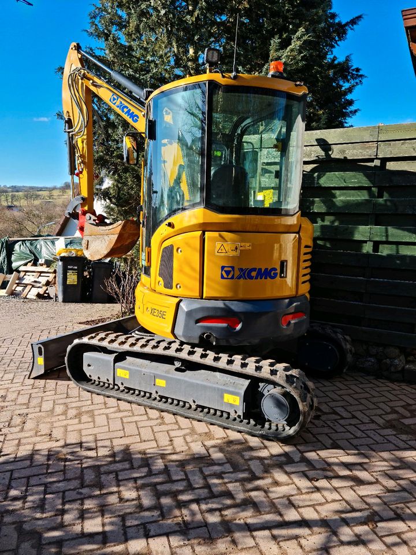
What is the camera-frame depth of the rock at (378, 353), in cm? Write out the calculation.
Opposite edges: (368, 350), (385, 350)
Physical size across the view: about 22.7 cm
Apparent size = 385 - 368 = 17 px
Focal length: about 430 px
Distance from the camera = focal length * physical size / apparent size = 430 * 22.7 / 17 = 574.2 cm
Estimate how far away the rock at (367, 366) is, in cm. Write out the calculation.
Opposite edges: (355, 365), (378, 365)
Physical size across the view: about 31.4 cm
Apparent size = 378 - 355 = 23 px
Distance from the camera = focal length * physical size / apparent size = 430 * 31.4 / 23 = 587.0 cm
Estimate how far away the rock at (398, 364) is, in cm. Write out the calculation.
Opposite edges: (399, 354), (399, 371)
Physical size across the view: about 21.9 cm
Apparent size = 371 - 354 = 17 px
Distance from the camera = focal length * physical size / apparent size = 430 * 21.9 / 17 = 553.9 cm
